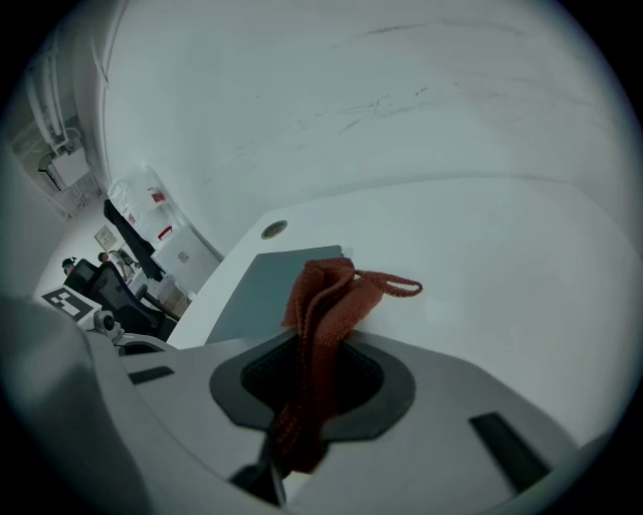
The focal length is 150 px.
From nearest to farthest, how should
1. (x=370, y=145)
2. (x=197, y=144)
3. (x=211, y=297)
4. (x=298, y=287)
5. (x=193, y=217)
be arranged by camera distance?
1. (x=298, y=287)
2. (x=211, y=297)
3. (x=370, y=145)
4. (x=197, y=144)
5. (x=193, y=217)

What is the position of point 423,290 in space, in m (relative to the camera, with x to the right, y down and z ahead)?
(0.096, 0.035, 0.125)

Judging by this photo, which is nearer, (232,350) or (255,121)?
(232,350)

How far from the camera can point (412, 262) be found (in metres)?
0.15

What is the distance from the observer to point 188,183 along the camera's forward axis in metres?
0.52

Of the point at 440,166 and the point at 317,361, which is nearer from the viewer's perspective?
the point at 317,361

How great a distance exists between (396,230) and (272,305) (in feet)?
0.60

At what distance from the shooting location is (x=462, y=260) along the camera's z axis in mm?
125

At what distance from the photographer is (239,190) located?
0.47 m

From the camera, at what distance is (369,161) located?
0.960 feet

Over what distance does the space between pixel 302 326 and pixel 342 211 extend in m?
0.23

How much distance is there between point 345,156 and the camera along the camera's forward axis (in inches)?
11.86

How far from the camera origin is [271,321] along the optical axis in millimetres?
146

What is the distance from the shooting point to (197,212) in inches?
25.95

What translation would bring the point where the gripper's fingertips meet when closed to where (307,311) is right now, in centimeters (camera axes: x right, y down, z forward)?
(-0.1, -1.7, -1.5)

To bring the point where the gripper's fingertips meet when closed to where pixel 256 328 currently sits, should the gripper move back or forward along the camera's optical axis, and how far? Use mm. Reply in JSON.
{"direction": "forward", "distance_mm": 38}

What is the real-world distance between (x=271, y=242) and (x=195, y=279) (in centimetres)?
89.0

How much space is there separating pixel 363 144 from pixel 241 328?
37.8 centimetres

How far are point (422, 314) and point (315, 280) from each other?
0.10 metres

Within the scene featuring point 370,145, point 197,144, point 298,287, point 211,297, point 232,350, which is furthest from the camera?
point 197,144

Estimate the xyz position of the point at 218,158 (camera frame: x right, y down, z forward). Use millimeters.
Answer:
(-336, -311, 395)

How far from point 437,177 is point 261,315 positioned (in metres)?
0.40

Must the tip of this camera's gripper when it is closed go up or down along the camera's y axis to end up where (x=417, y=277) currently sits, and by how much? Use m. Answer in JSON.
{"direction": "up", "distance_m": 0.029}

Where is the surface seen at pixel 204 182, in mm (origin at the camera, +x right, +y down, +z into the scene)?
(-469, -284, 491)

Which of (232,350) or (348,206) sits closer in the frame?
(232,350)

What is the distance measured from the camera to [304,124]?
27.4 cm

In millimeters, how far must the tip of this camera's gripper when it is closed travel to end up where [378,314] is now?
62
